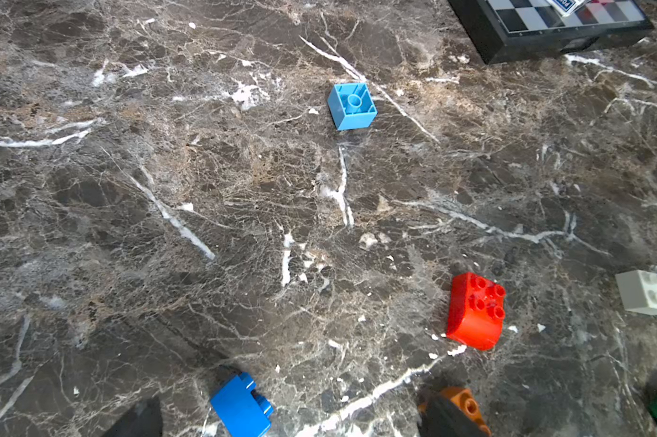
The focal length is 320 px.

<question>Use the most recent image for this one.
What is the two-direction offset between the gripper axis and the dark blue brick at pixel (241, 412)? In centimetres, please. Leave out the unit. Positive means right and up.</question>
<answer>(-2.5, -7.3)</answer>
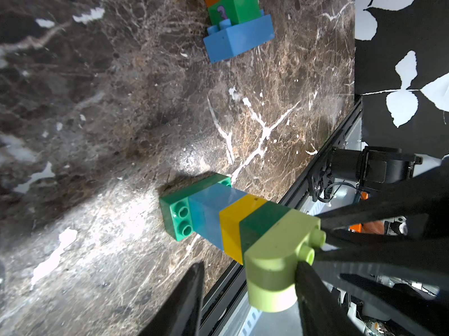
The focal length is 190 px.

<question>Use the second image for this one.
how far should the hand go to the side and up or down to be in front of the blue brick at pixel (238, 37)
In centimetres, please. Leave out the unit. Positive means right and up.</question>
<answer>(-0.7, +10.4)</answer>
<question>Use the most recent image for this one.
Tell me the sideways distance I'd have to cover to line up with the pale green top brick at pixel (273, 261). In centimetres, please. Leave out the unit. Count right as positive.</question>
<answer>+1.2</answer>
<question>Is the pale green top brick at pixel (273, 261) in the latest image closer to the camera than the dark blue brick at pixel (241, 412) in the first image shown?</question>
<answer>Yes.</answer>
